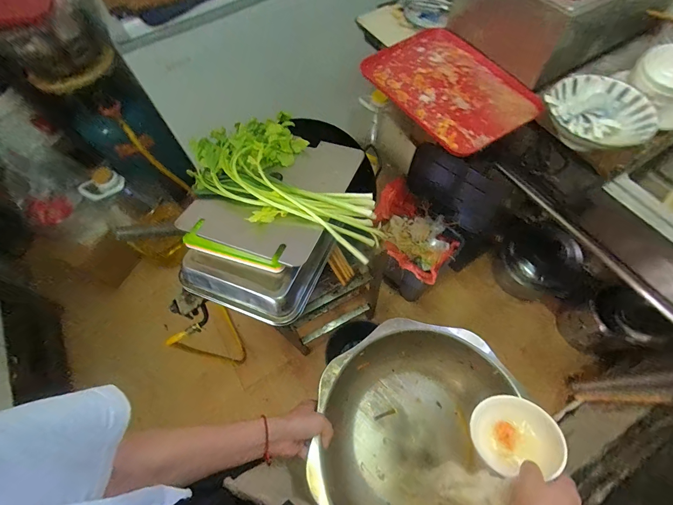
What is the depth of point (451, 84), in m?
0.731
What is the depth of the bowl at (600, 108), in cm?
65.3
